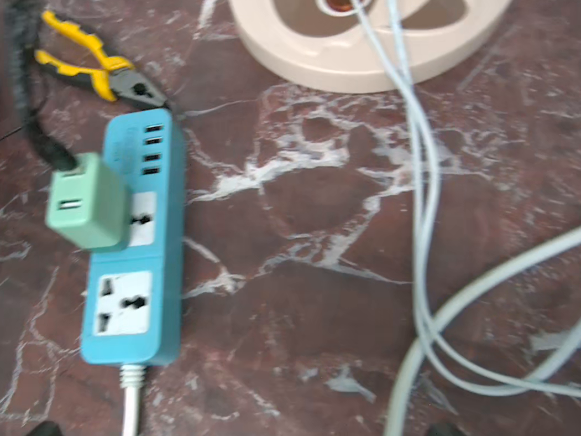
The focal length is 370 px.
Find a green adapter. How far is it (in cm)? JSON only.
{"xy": [86, 209], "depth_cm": 19.2}
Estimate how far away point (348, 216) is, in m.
0.242
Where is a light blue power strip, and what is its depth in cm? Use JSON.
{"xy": [166, 245], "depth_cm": 23.1}
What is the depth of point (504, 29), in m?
0.265
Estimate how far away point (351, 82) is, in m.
0.262
